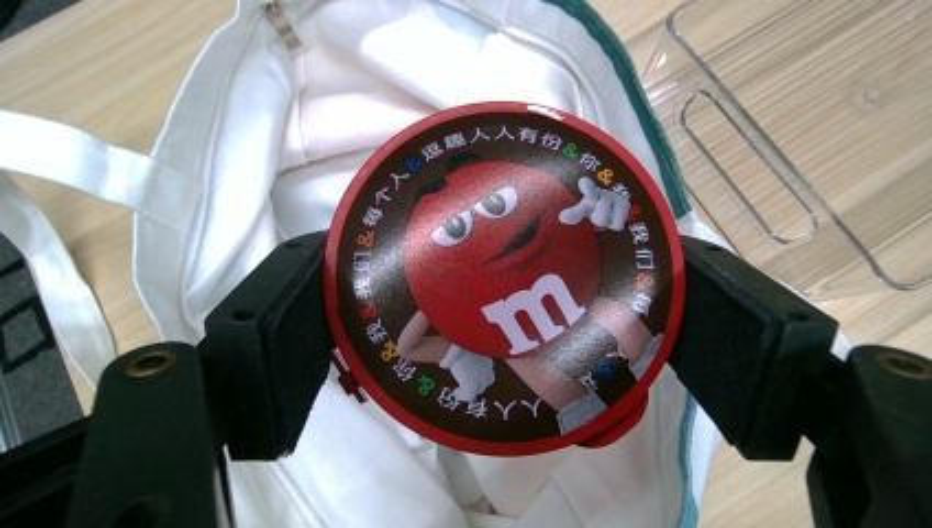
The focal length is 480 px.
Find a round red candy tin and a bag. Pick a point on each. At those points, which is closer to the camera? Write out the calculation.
Round red candy tin: at (502, 282), depth ≈ 7.8 cm
Bag: at (319, 73), depth ≈ 29.2 cm
Depths: 7.8 < 29.2
Closer to the camera: round red candy tin
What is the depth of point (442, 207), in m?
0.080
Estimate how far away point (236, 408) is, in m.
0.070
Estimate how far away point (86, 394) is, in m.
0.279
